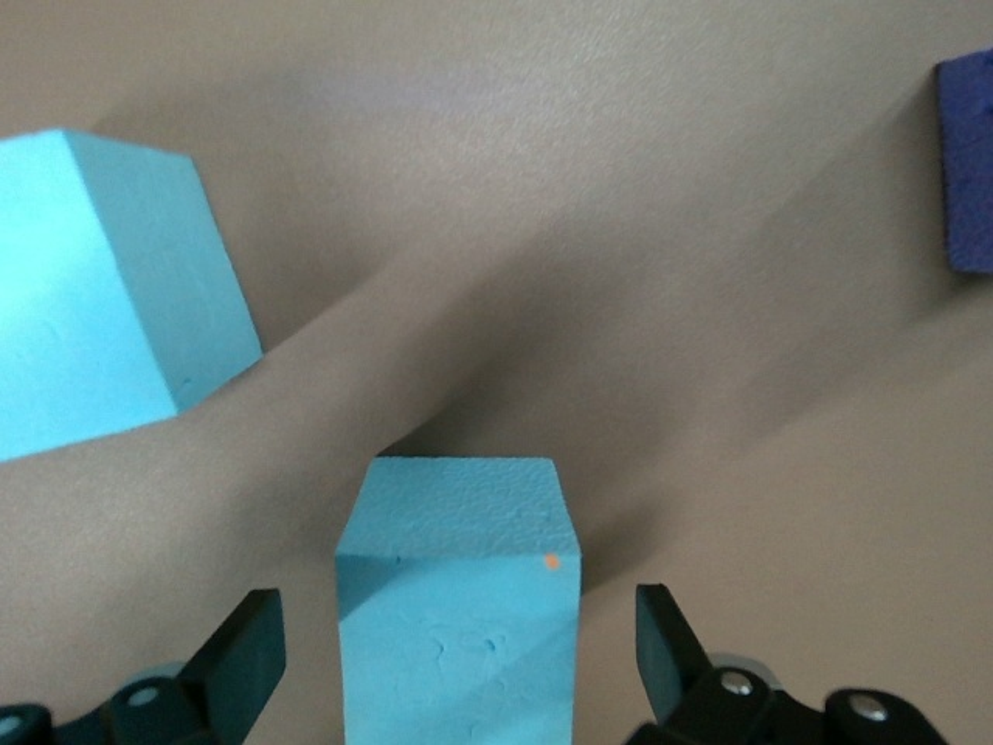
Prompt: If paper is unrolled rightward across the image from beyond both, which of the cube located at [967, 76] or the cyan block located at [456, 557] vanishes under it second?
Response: the cube

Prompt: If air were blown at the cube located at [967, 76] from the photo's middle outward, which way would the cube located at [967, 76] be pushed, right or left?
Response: right

